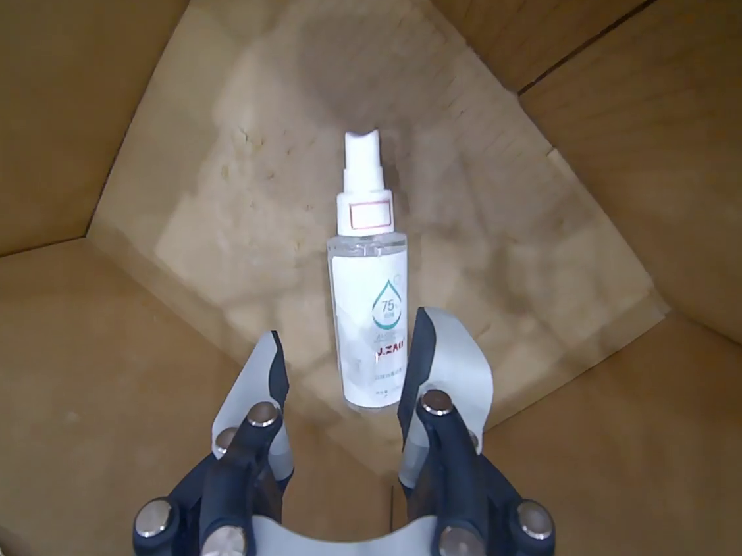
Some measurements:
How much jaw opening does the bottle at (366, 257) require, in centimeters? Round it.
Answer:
4
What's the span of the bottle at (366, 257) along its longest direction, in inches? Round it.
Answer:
6
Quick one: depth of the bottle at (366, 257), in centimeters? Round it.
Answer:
15
